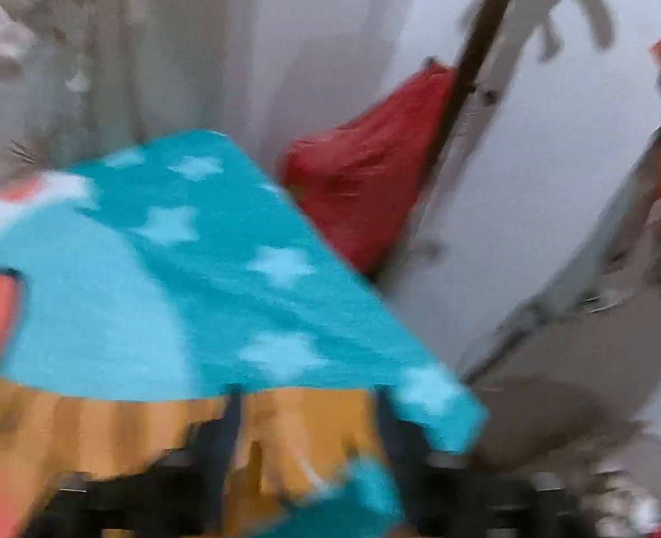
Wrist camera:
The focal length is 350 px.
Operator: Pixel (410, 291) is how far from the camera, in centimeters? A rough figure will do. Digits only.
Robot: 104
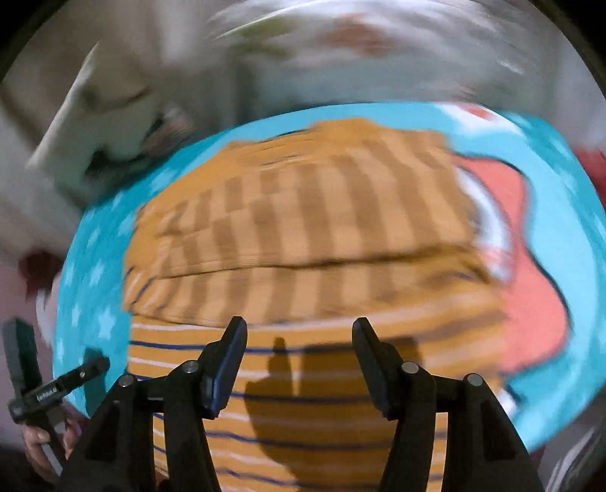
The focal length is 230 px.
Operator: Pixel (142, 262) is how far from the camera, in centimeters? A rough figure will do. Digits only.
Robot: 24
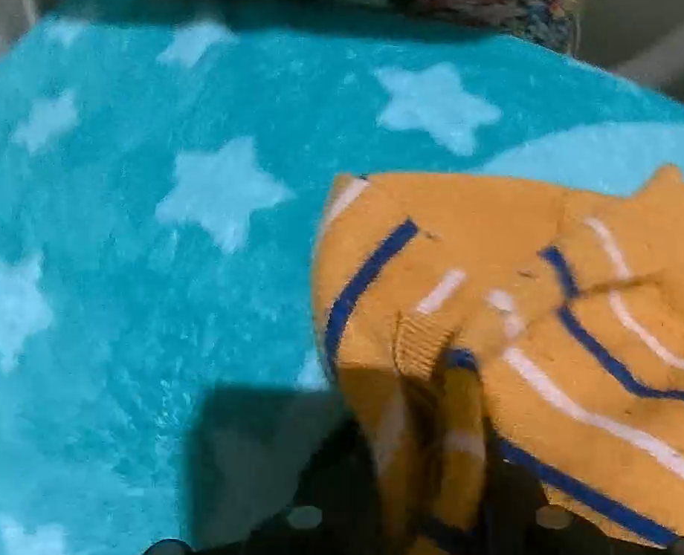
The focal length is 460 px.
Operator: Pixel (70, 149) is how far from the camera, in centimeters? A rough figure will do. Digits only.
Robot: 20
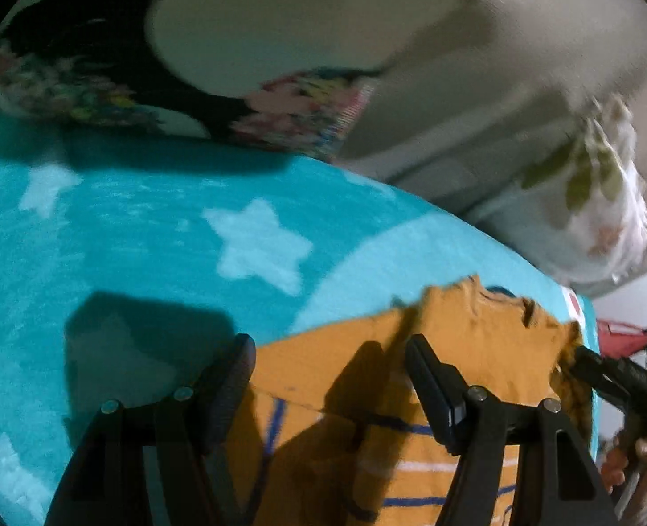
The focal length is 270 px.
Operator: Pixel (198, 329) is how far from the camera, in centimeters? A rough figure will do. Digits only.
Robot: 11
